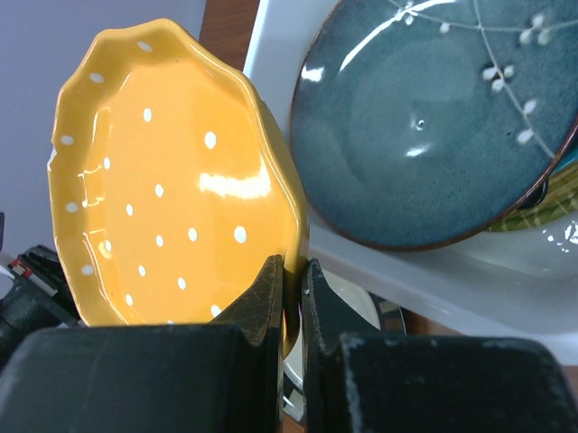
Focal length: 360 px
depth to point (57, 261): 36.4 cm
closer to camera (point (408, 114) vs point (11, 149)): point (408, 114)
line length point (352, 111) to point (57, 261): 33.0 cm
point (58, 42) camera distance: 52.7 cm
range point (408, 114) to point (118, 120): 18.7 cm
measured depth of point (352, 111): 27.9 cm
